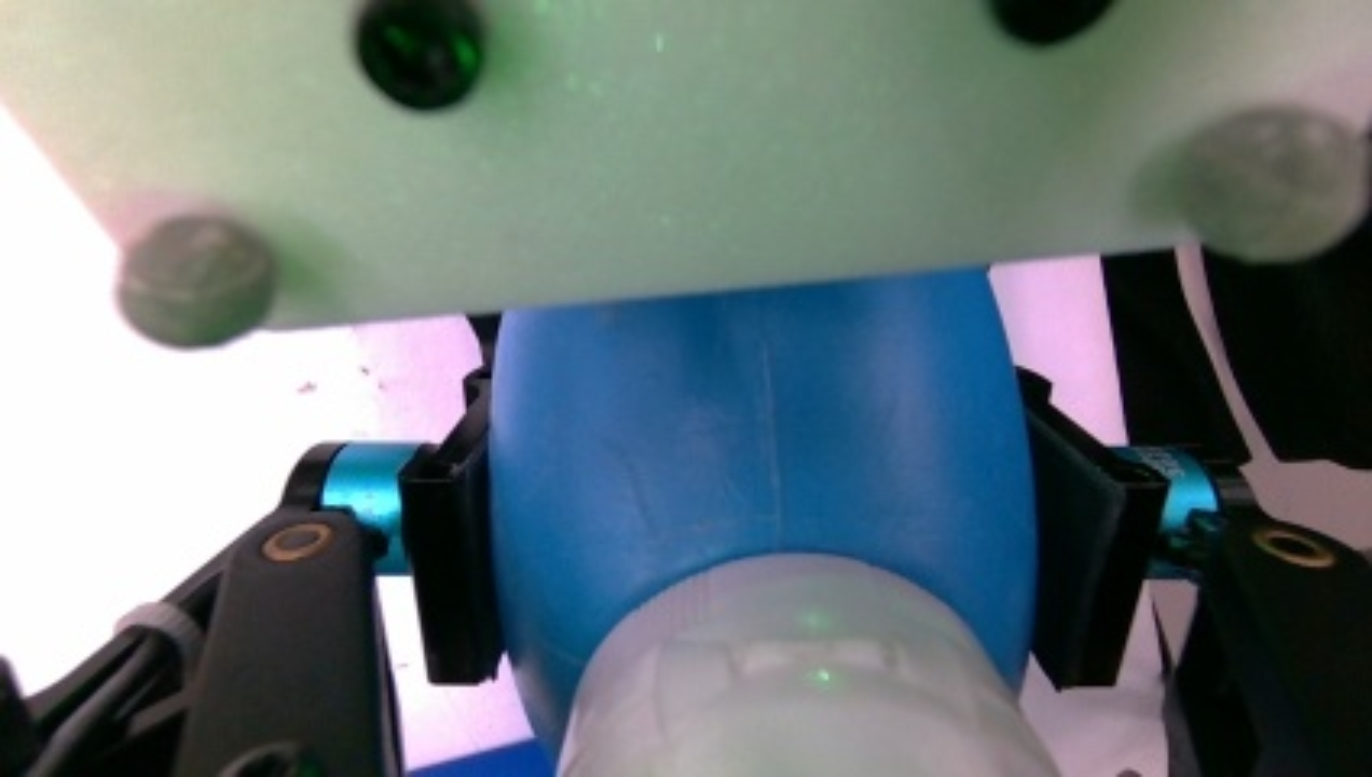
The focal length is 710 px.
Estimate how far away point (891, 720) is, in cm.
5.0
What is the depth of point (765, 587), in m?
0.06
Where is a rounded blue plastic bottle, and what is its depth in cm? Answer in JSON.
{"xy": [739, 425], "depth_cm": 7.1}
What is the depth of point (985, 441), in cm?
7.5
